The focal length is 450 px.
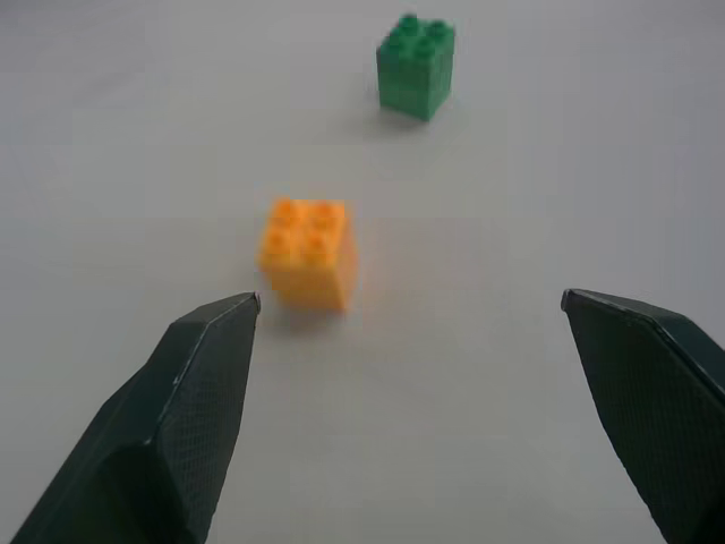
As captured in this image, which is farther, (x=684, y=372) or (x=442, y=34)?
(x=442, y=34)

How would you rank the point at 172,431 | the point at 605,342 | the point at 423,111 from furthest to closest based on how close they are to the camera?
the point at 423,111, the point at 605,342, the point at 172,431

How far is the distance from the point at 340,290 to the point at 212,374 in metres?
0.11

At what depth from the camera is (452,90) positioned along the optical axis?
257 millimetres

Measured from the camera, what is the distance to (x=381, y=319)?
0.625 ft

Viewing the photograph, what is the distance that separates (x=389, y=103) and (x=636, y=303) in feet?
0.68

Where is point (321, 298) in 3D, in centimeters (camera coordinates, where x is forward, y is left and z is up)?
(19.0, 1.8, -1.0)

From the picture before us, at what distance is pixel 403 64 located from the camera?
23.4 centimetres

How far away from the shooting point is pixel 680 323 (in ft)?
0.23

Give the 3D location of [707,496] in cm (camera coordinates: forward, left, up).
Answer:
(6.0, -4.7, -3.0)

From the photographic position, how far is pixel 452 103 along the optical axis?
25.2 cm

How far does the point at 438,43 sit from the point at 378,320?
14.8 centimetres

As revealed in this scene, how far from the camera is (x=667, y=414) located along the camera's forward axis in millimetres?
67

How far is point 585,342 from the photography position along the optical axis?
0.09 m

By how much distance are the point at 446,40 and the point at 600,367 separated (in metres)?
0.20

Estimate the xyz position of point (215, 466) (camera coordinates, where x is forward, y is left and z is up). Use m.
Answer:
(0.072, 0.024, -0.031)

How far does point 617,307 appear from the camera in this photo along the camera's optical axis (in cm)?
8.0

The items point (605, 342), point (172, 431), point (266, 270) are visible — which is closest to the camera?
point (172, 431)

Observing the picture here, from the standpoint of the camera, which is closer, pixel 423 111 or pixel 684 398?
pixel 684 398

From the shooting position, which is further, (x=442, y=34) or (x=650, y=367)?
(x=442, y=34)

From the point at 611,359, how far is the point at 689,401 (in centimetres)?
1.9

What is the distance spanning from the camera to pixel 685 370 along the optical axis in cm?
6.4
